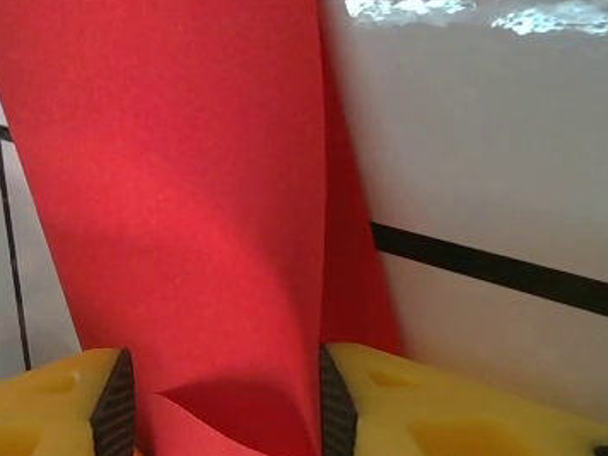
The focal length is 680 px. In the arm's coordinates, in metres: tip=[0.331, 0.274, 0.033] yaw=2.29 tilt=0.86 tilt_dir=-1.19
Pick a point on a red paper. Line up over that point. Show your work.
Red paper: at (152, 38)
Where the gripper would land: (304, 336)
Gap right in the image ~ -0.033 m
Gap up in the image ~ 0.045 m
Image right, in the arm's axes = (cos(yaw), sin(yaw)) = (cos(2.29), sin(2.29)) = (-0.659, 0.752)
Image up, in the arm's axes = (-sin(yaw), cos(yaw)) = (-0.752, -0.659)
Move = gap right * image right + gap up * image up = -0.033 * (-0.659, 0.752) + 0.045 * (-0.752, -0.659) = (-0.012, -0.054) m
Goal = tip + move = (0.331, 0.274) + (-0.012, -0.054) = (0.319, 0.220) m
Length of the move = sqrt((-0.012)**2 + (-0.054)**2) = 0.055 m
Lined up already (within 0.02 m)? 0.055 >= 0.02, so no
